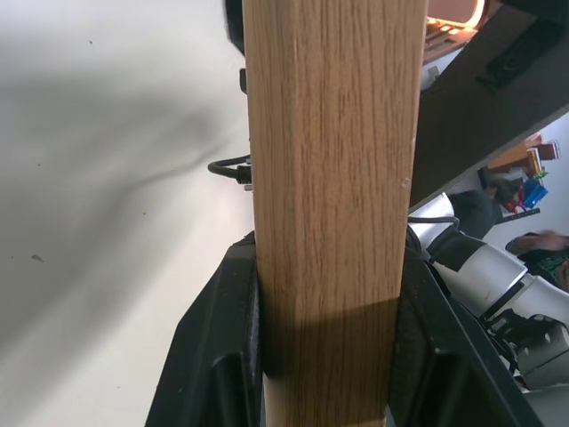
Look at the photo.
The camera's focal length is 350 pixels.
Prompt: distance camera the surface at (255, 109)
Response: It's roughly 0.069 m from the lens.

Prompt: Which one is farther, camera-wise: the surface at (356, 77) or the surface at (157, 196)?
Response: My answer is the surface at (157, 196).

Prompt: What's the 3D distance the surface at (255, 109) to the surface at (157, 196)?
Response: It's about 0.228 m.

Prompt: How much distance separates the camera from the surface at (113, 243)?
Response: Approximately 0.228 m.

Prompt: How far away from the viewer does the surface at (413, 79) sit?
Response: The camera is 0.063 m from the surface at (413, 79).

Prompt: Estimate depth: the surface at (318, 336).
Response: 0.071 m from the camera.

